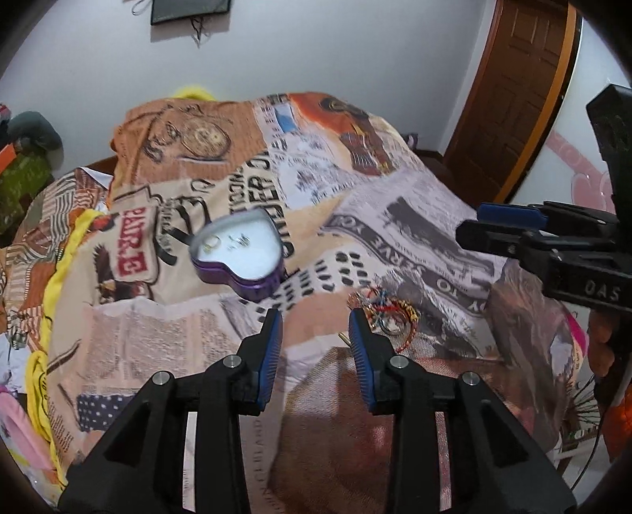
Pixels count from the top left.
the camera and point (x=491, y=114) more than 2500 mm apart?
Nope.
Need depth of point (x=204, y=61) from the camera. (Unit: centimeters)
85.5 cm.
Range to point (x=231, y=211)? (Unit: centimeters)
30.5 cm.
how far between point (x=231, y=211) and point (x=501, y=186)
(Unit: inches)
75.0 in.
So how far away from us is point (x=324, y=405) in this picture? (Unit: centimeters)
13.3 cm.
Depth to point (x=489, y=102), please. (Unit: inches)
49.8 in.
